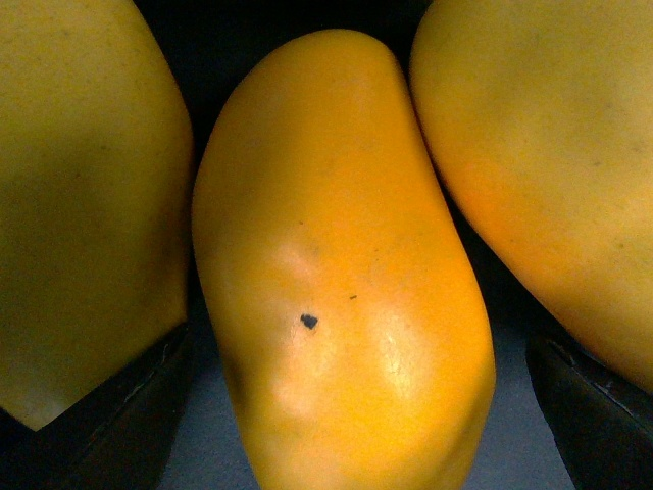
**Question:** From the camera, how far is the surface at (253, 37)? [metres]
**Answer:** 0.107

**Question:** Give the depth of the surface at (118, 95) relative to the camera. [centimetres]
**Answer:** 7.5

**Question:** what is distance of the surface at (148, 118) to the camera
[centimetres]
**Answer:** 8.0

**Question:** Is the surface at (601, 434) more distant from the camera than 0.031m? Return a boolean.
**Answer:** true

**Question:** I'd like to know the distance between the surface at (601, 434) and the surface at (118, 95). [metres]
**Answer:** 0.111

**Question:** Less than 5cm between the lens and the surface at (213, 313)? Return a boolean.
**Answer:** false

